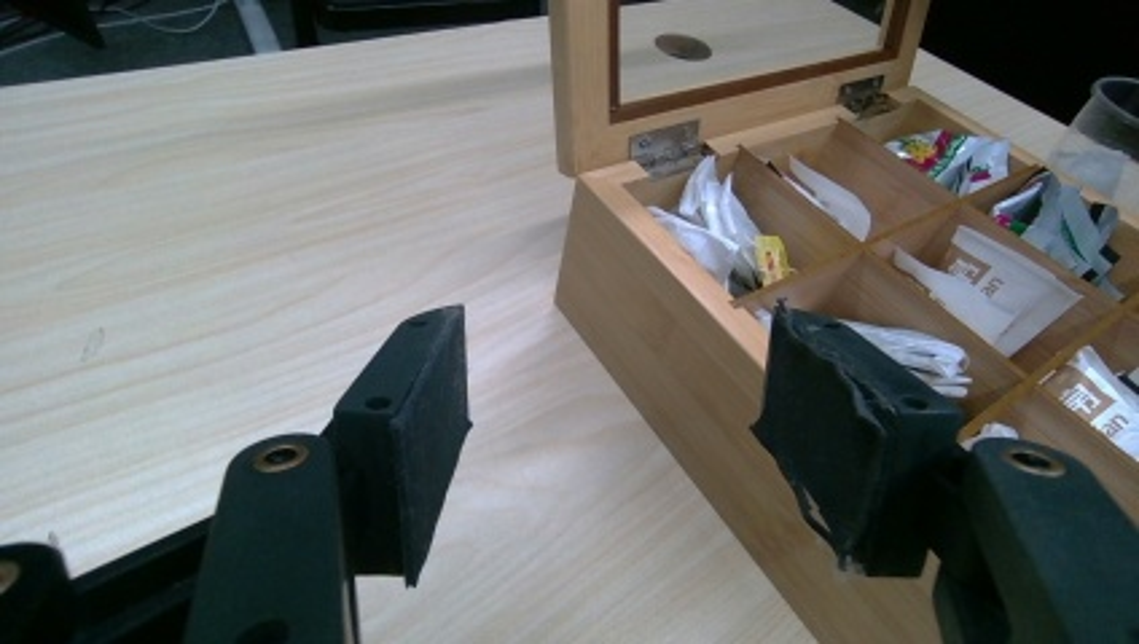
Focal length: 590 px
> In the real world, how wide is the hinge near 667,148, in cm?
The hinge near 667,148: about 1.8 cm.
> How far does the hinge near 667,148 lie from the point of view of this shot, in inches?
I'd say 9.7 in.
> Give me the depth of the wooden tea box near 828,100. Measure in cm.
Somewhere near 29.1 cm.
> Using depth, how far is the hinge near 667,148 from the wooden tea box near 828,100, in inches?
roughly 4.2 in
